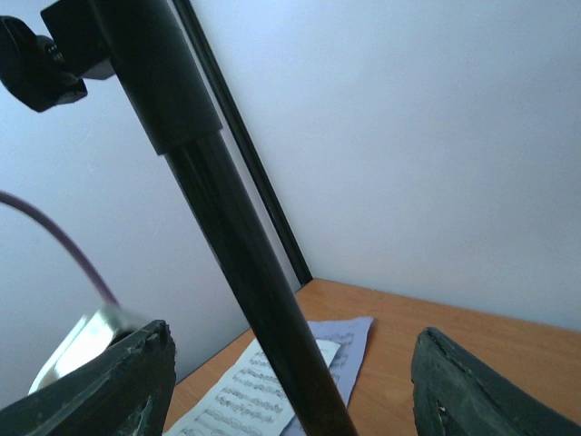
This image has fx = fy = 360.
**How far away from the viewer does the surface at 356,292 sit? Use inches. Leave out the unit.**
30.0

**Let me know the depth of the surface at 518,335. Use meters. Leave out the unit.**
0.485

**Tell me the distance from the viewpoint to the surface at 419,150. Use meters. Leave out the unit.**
0.518

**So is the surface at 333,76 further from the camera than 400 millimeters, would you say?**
yes

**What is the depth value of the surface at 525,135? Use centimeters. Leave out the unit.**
40.2

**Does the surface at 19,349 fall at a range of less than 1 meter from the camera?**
yes

